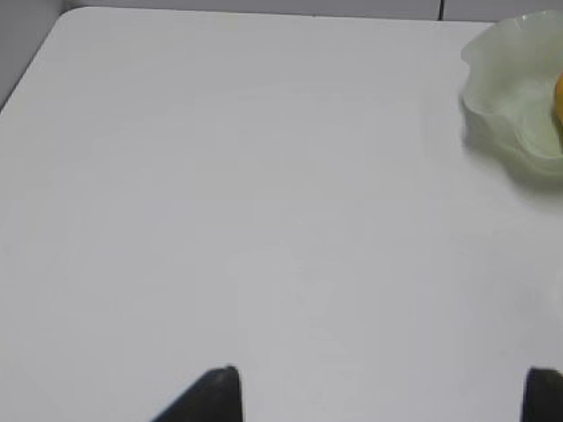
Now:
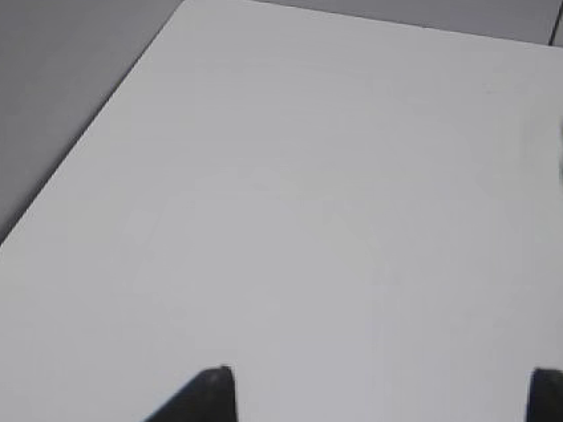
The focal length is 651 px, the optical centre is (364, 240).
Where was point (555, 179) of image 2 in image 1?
[457, 151]
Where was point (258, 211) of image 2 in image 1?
[164, 223]
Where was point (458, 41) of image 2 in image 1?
[349, 26]
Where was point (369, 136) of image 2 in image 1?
[270, 131]
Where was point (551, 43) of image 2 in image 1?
[440, 18]
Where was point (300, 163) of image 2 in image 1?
[203, 168]
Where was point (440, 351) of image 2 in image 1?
[364, 335]
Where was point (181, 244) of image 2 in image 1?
[85, 269]
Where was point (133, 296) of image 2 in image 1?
[40, 330]
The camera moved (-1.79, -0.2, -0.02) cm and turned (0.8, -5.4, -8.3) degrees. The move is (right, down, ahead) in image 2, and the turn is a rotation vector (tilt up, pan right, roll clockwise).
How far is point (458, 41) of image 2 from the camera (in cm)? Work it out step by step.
Match in image 1: (349, 26)
Lens distortion: small
Without the rotation = (349, 26) rotated by (-0.8, 5.4, 8.3) degrees = (441, 40)
Disparity in x = 441 - 458 = -17 px
Pixels from centre = 441 - 364 = 77 px
Depth = (focal length * move right - pixels from centre * move ahead) / disparity = (651 * (-1.79) - 77 * (-0.02)) / (-17) = (-1165.29 - (-1.54)) / (-17) = -1163.75 / (-17) = 68.5 cm
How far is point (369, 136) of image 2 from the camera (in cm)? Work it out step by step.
Match in image 1: (270, 131)
Lens distortion: small
Without the rotation = (270, 131) rotated by (-0.8, 5.4, 8.3) degrees = (348, 133)
Disparity in x = 348 - 369 = -21 px
Pixels from centre = 348 - 364 = -16 px
Depth = (focal length * move right - pixels from centre * move ahead) / disparity = (651 * (-1.79) - (-16) * (-0.02)) / (-21) = (-1165.29 - 0.32) / (-21) = -1165.61 / (-21) = 55.5 cm
